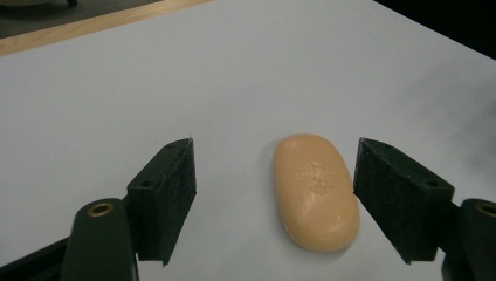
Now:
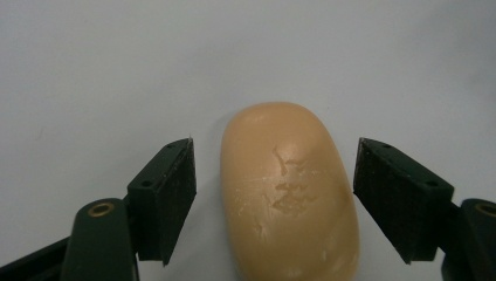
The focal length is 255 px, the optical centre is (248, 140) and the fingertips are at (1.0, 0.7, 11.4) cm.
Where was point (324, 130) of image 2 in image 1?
[337, 151]
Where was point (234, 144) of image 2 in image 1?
[284, 155]
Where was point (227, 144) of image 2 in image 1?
[279, 155]
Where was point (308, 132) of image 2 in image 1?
[327, 150]
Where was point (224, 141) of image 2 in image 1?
[275, 153]
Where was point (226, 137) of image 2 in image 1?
[277, 151]
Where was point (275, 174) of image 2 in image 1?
[309, 172]
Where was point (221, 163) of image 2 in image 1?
[273, 166]
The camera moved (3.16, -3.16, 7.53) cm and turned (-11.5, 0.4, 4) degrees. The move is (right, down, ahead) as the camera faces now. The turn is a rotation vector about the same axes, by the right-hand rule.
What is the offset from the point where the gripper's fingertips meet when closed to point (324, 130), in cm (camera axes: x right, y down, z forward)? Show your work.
In image 1: (337, 151)
Lens distortion: small
Without the rotation = (337, 151) rotated by (11.5, -0.4, -4) degrees = (335, 93)
Disparity in y = 93 - 130 = -37 px
Pixels from centre = 93 - 140 = -47 px
Depth = (focal length * move down - pixels from centre * move ahead) / disparity = (255 * (-3.16) - (-47) * 7.53) / (-37) = (-805.8 - (-353.91)) / (-37) = -451.89 / (-37) = 12.2 cm
Right of the camera = (x - centre x) * depth / focal length = (324 - 248) * 12.2 / 255 = 3.6 cm
Down from the camera = (y - centre y) * depth / focal length = (130 - 140) * 12.2 / 255 = -0.5 cm
Offset = (right, down, depth) - fingertips = (3.6, -0.5, 12.2) - (1.0, 0.7, 11.4) = (2.6, -1.2, 0.8) cm
Would the fingertips close on that exact spot? maybe
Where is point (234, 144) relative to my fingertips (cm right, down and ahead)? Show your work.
In image 1: (284, 155)
Lens distortion: small
Without the rotation = (284, 155) rotated by (11.5, -0.4, -4) degrees = (282, 101)
Disparity in x = 282 - 234 = 48 px
Pixels from centre = 282 - 248 = 34 px
Depth = (focal length * move right - pixels from centre * move ahead) / disparity = (255 * 3.16 - 34 * 7.53) / 48 = (805.8 - 256.02) / 48 = 549.78 / 48 = 11.5 cm
Right of the camera = (x - centre x) * depth / focal length = (234 - 248) * 11.5 / 255 = -0.6 cm
Down from the camera = (y - centre y) * depth / focal length = (144 - 140) * 11.5 / 255 = 0.2 cm
Offset = (right, down, depth) - fingertips = (-0.6, 0.2, 11.5) - (1.0, 0.7, 11.4) = (-1.6, -0.5, 0.1) cm
Would the fingertips close on that exact spot? yes
